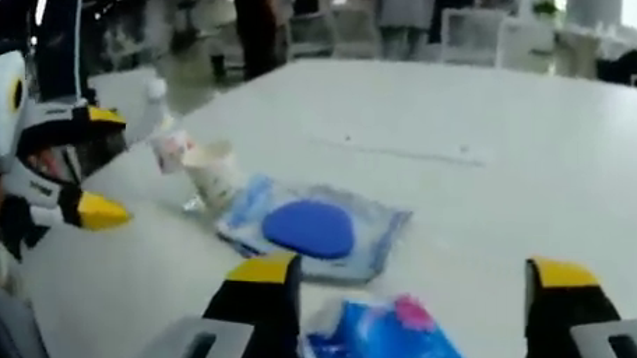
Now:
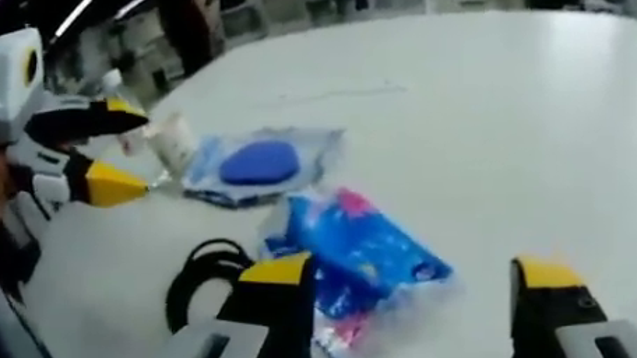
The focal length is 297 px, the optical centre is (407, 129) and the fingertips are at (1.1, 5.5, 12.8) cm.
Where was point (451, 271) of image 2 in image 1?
out of view
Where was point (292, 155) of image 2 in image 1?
[349, 229]
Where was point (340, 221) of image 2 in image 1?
[395, 333]
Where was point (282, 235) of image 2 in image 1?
[331, 335]
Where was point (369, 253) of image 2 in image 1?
out of view
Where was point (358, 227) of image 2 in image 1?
[413, 342]
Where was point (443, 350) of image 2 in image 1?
out of view
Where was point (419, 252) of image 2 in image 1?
out of view
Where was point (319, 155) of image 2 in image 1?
[379, 240]
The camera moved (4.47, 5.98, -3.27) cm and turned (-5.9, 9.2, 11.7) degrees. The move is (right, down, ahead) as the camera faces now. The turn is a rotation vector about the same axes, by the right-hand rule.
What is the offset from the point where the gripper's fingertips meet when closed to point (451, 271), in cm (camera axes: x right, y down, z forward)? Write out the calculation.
Same point in image 1: out of view, so can't triangulate
Estimated depth ~ 18.6 cm
Right of the camera ~ 3.0 cm
Down from the camera ~ 9.8 cm
From the fingertips = (right, down, depth) - fingertips = (3.0, 9.8, 18.6) - (1.1, 5.5, 12.8) = (1.9, 4.3, 5.8) cm
Is that point where the fingertips would close? no
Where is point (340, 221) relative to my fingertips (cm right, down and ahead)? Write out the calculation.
Same point in image 1: (395, 333)
Lens distortion: too large to triangulate
Estimated depth ~ 23.0 cm
Right of the camera ~ -5.5 cm
Down from the camera ~ 7.5 cm
From the fingertips = (right, down, depth) - fingertips = (-5.5, 7.5, 23.0) - (1.1, 5.5, 12.8) = (-6.6, 2.0, 10.2) cm
Is that point where the fingertips would close? no
